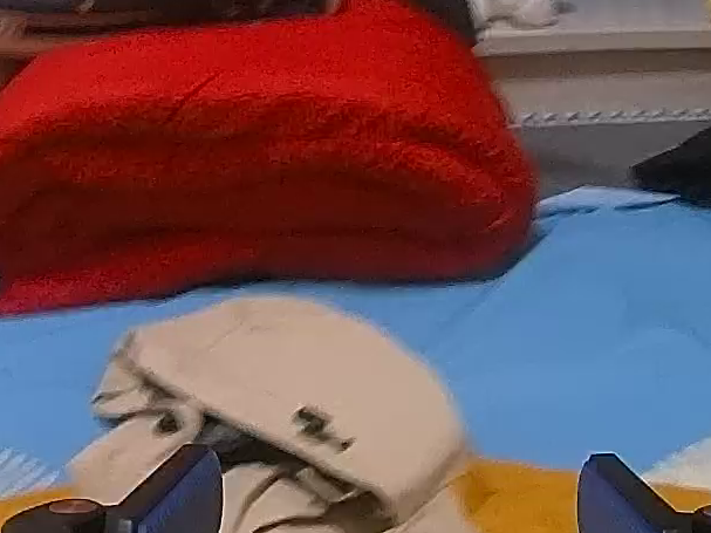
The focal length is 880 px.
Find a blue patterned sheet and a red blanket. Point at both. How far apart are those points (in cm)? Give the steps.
Blue patterned sheet: pixel (658, 334), depth ≈ 73.1 cm
Red blanket: pixel (347, 144), depth ≈ 79.9 cm
Gap across the image ≈ 32.0 cm
Depth gap = 79.9 - 73.1 = 6.8 cm
Distance = √(gap across the image² + depth gap²) = √(32.0² + 6.8²) = 32.7 cm
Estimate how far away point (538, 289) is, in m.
0.83
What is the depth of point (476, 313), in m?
0.81
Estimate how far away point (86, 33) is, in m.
0.90
